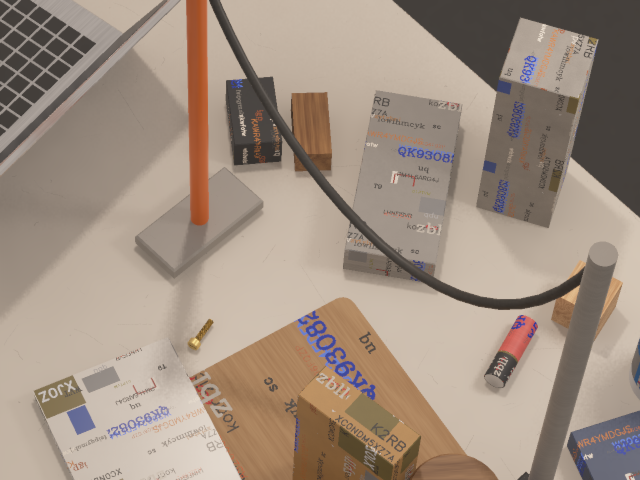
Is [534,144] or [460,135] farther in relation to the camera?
[460,135]

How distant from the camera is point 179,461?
1963 mm

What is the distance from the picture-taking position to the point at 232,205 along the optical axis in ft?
6.890

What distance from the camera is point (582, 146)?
3.130 m

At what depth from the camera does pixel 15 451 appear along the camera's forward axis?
1977mm

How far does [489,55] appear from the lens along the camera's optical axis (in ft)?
10.523

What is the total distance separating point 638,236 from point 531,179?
0.132 meters

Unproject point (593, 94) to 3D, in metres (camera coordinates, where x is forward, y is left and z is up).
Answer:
(3.178, -0.388, 0.206)

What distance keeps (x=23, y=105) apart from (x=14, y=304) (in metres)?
0.214

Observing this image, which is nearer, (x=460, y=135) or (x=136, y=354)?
(x=136, y=354)

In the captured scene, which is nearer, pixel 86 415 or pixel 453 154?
pixel 86 415

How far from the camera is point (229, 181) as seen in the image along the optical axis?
211.4cm

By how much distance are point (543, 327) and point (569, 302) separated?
0.155 feet

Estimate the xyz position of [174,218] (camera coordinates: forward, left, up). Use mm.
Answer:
(2090, 136, 20)

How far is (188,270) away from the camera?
208.2 cm

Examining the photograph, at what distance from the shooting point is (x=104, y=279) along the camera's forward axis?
81.62 inches

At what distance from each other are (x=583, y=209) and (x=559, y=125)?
17.3 cm
